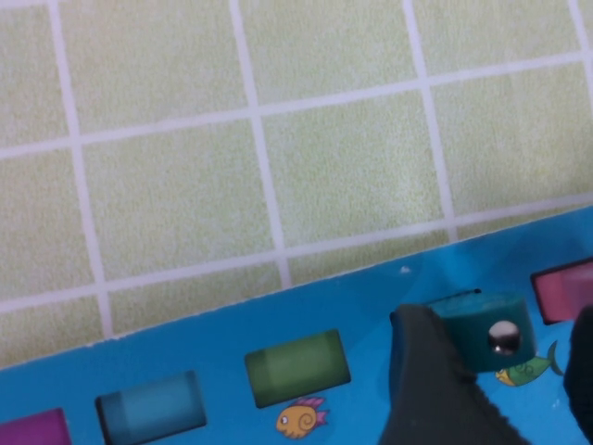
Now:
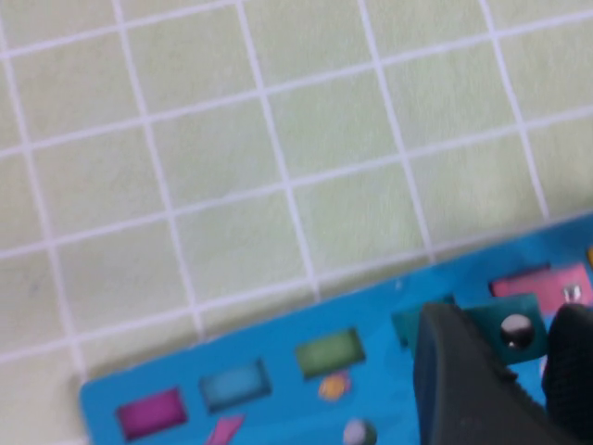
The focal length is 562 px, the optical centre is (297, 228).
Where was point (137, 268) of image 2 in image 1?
[15, 221]
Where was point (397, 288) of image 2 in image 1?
[401, 275]
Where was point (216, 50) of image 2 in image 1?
out of view
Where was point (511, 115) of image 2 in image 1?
[576, 38]
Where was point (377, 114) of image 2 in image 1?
[390, 19]
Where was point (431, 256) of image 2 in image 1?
[452, 231]
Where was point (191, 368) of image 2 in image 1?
[89, 377]
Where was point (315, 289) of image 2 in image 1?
[283, 270]
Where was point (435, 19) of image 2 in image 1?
out of view
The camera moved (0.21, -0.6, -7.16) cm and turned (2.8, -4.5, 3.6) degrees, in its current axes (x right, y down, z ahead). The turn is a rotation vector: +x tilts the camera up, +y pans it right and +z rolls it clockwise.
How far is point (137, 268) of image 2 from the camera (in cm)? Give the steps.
Same point in image 1: (15, 221)
Lens distortion: small
Without the rotation = (15, 221) rotated by (-2.8, 4.5, -3.6) degrees = (69, 264)
Shift in x = 69 − 137 = -68 px
Pixels from centre = 69 − 297 = -228 px
Depth = (focal length × move right − pixels from centre × move ahead) / shift = (562 × 0.21 − (-228) × (-7.16)) / (-68) = (118.02 − 1632.48) / (-68) = -1514.46 / (-68) = 22.3 cm
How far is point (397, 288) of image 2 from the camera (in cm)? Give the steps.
Same point in image 1: (401, 275)
Lens distortion: small
Without the rotation = (401, 275) rotated by (-2.8, 4.5, -3.6) degrees = (452, 296)
Shift in x = 452 − 397 = 55 px
Pixels from centre = 452 − 297 = 155 px
Depth = (focal length × move right − pixels from centre × move ahead) / shift = (562 × 0.21 − 155 × (-7.16)) / 55 = (118.02 − (-1109.8)) / 55 = 1227.82 / 55 = 22.3 cm
